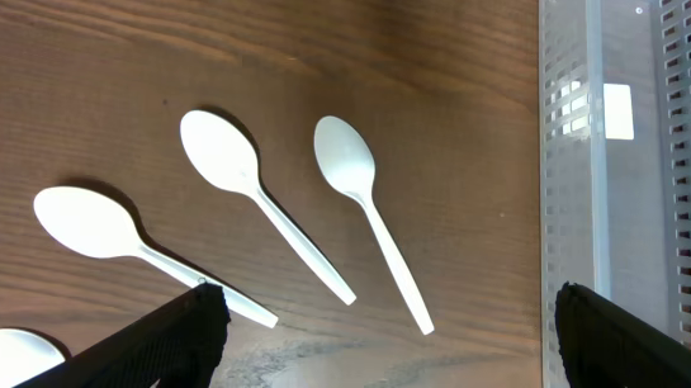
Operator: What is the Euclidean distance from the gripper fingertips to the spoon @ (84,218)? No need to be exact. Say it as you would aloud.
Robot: Two hundred fifty-nine millimetres.
